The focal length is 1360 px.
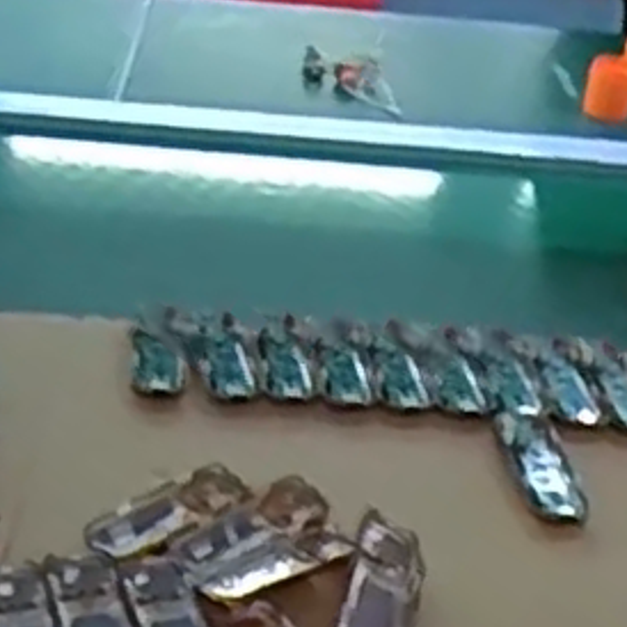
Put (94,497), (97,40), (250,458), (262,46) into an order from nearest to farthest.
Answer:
1. (94,497)
2. (250,458)
3. (262,46)
4. (97,40)

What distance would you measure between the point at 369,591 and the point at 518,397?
19.6 centimetres

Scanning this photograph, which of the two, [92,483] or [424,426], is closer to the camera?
[92,483]

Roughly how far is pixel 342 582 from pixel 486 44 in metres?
0.84

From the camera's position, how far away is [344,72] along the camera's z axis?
1.11m

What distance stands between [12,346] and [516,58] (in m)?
0.76

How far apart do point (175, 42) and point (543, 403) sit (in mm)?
577

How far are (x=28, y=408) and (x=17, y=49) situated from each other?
878 millimetres

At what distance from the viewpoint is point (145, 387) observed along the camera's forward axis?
698mm

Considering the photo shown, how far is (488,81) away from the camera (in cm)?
133.3

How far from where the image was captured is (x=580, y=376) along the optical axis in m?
0.74

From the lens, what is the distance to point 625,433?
2.330ft

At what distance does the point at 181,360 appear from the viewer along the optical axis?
0.71 m

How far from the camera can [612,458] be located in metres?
0.69

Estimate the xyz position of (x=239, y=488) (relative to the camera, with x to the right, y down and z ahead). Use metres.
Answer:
(-0.035, 0.082, 0.630)

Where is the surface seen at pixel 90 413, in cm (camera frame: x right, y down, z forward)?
(-11.3, 5.0, 67.9)

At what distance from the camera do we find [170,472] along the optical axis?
2.117ft

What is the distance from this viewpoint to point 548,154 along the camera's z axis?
3.726ft

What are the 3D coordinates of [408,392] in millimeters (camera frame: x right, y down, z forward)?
(50, 42, 713)

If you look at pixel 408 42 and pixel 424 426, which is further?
pixel 408 42

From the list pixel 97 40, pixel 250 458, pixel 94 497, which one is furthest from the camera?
pixel 97 40

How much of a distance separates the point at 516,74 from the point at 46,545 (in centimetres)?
88.6

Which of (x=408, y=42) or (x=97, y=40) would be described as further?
(x=97, y=40)
